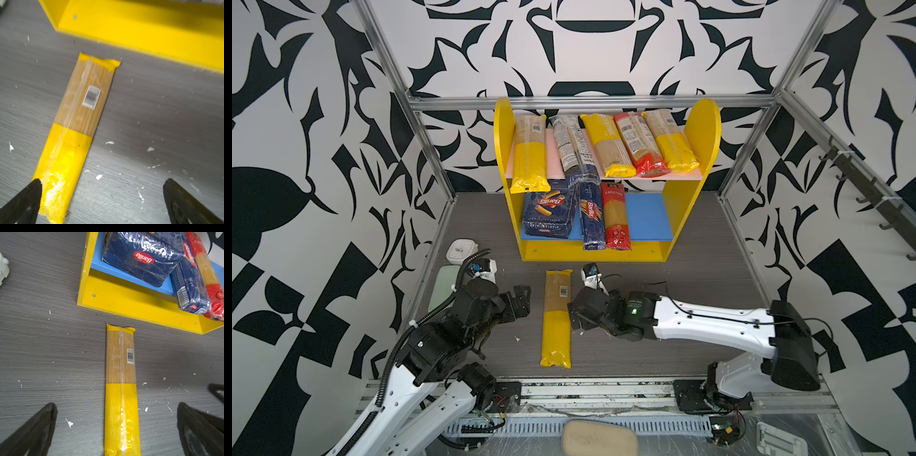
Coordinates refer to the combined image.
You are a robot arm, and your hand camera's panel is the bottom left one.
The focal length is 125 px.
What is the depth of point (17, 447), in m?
0.06
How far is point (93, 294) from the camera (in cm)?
36.9
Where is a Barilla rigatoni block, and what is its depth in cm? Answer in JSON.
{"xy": [140, 257], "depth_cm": 21.6}
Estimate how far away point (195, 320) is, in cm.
52.2
